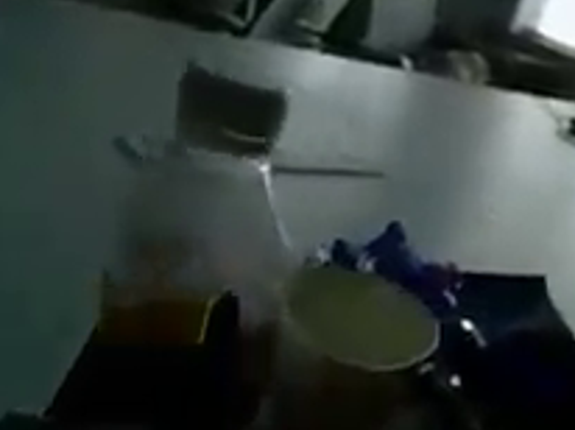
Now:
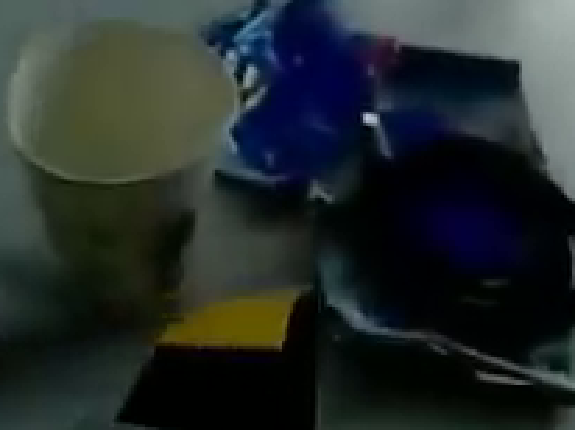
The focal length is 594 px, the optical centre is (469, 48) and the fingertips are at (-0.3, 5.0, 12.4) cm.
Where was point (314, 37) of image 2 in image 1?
[401, 269]
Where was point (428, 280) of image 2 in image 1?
[539, 423]
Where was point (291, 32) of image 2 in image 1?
[386, 266]
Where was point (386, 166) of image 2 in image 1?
[484, 353]
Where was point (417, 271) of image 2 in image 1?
[530, 418]
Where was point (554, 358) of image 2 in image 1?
out of view
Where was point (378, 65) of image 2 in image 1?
[449, 287]
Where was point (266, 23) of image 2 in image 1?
[368, 261]
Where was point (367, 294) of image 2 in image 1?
out of view
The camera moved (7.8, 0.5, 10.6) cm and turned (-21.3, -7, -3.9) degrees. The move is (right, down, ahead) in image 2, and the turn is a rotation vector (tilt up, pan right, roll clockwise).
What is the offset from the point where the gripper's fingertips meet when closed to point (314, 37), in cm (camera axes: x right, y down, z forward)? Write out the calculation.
Match in image 1: (401, 269)
Lens distortion: large, but it has little effect on this depth
With the camera's turn undone = (401, 269) rotated by (21.3, 7, 3.9) degrees = (470, 36)
Disparity in x = 470 - 314 = 156 px
Pixels from centre = 470 - 469 = 1 px
Depth = (focal length · move right - pixels from centre · move ahead) / disparity = (594 · 7.8 - 1 · 10.6) / 156 = (4633.2 - 10.6) / 156 = 4622.6 / 156 = 29.6 cm
Right of the camera ≈ -7.9 cm
Down from the camera ≈ -0.6 cm
Offset = (right, down, depth) - fingertips = (-7.9, -0.6, 29.6) - (-0.3, 5.0, 12.4) = (-7.6, -5.6, 17.2) cm
If I closed now, would that point be between the fingertips? no
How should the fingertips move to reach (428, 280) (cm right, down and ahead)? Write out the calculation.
Match in image 1: (539, 423)
Lens distortion: large, but it has little effect on this depth
With the camera's turn undone = (539, 423) rotated by (21.3, 7, 3.9) degrees = (584, 172)
Disparity in x = 584 - 428 = 156 px
Pixels from centre = 584 - 469 = 115 px
Depth = (focal length · move right - pixels from centre · move ahead) / disparity = (594 · 7.8 - 115 · 10.6) / 156 = (4633.2 - 1219) / 156 = 3414.2 / 156 = 21.9 cm
Right of the camera ≈ -1.6 cm
Down from the camera ≈ 9.0 cm
Offset = (right, down, depth) - fingertips = (-1.6, 9.0, 21.9) - (-0.3, 5.0, 12.4) = (-1.3, 4.0, 9.5) cm
If I closed now, would that point be between the fingertips? no
